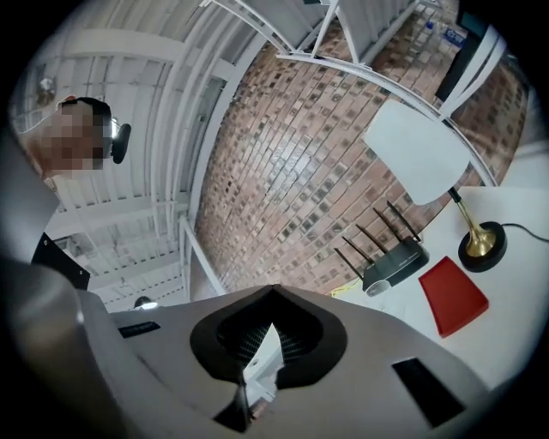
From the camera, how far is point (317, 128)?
Roughly 58.5 centimeters.

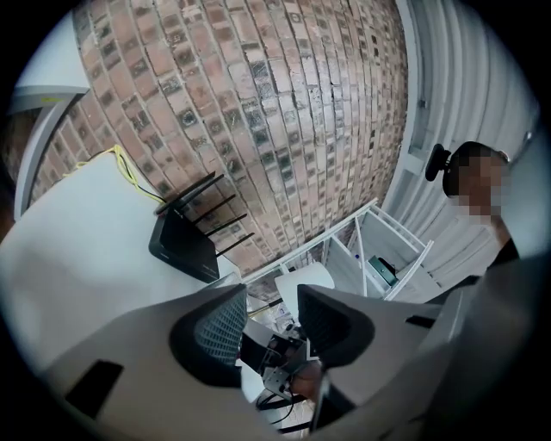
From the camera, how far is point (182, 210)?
Roughly 44.1 centimeters.

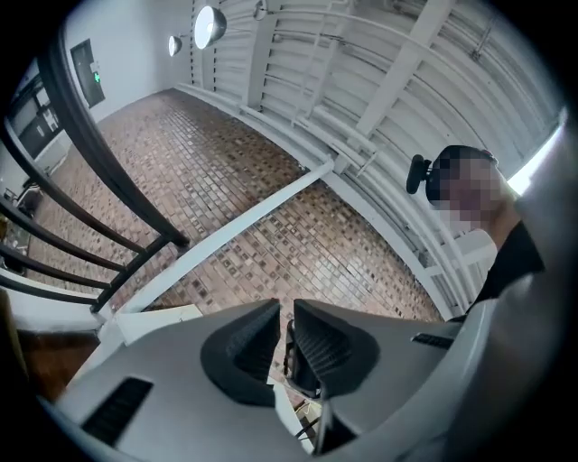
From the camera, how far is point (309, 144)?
Roughly 151.3 centimeters.

